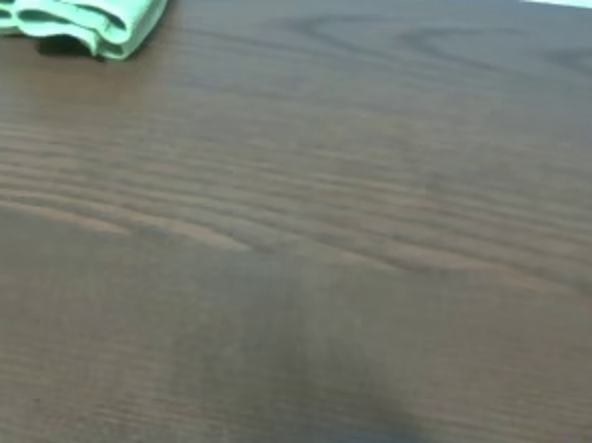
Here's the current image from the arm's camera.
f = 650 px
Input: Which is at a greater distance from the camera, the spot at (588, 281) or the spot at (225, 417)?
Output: The spot at (588, 281).
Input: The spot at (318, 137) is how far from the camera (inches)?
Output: 15.8 in.
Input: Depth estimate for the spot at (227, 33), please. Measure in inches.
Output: 19.3 in.
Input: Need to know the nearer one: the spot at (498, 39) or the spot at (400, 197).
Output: The spot at (400, 197).
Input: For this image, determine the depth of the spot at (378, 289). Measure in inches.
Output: 12.3 in.
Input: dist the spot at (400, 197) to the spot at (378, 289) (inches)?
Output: 2.8 in.
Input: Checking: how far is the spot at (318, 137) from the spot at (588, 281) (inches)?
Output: 6.6 in.
